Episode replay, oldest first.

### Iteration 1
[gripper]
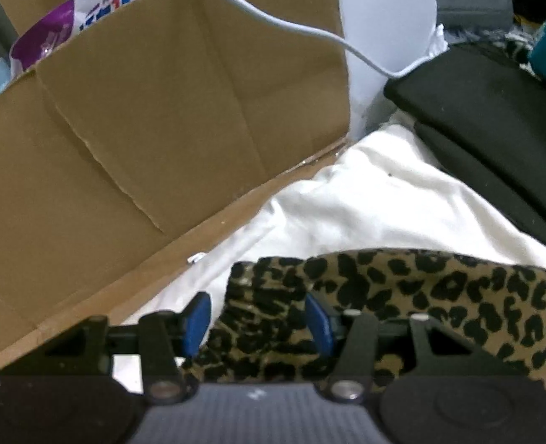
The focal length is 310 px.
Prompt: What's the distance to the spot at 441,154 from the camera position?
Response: Depth: 25.4 cm.


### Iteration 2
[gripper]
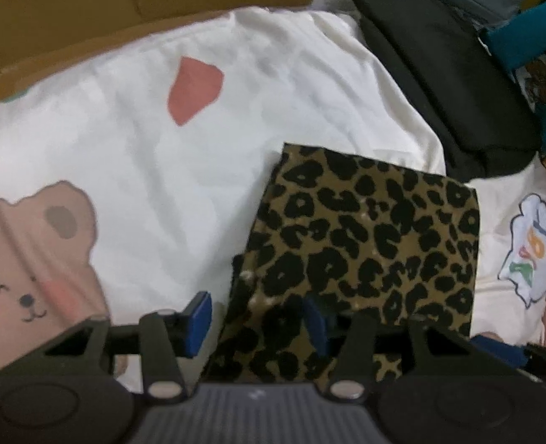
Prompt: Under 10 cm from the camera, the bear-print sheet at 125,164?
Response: no

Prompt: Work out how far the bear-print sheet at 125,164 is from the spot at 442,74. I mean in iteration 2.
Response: It's about 36.9 cm.

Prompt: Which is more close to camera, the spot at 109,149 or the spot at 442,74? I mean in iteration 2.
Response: The closer one is the spot at 109,149.


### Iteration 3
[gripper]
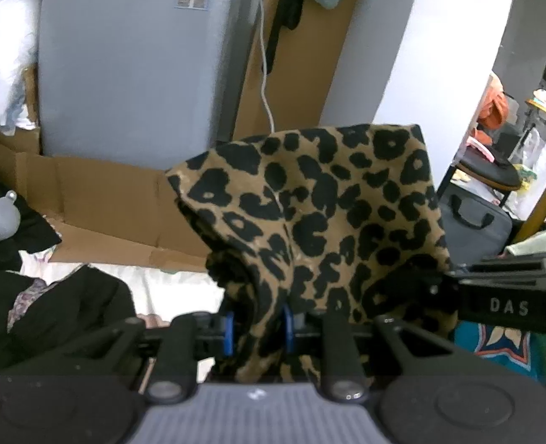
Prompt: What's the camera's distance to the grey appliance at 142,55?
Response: 55.9 cm from the camera.

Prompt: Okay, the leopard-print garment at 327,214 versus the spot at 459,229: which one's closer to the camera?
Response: the leopard-print garment at 327,214

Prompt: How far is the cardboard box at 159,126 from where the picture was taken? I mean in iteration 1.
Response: I'd estimate 22.2 cm.


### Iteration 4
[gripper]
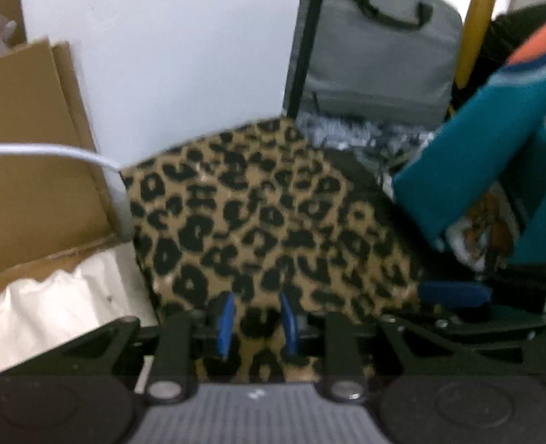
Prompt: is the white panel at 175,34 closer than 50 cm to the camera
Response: yes

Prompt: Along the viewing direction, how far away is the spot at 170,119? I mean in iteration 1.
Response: Somewhere near 22.4 cm.

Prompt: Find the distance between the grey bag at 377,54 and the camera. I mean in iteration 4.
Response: The grey bag at 377,54 sits about 49.3 cm away.

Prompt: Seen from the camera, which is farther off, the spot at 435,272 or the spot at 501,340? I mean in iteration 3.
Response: The spot at 501,340, it's more distant.

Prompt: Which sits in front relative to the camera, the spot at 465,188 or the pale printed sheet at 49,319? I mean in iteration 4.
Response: The closer one is the pale printed sheet at 49,319.

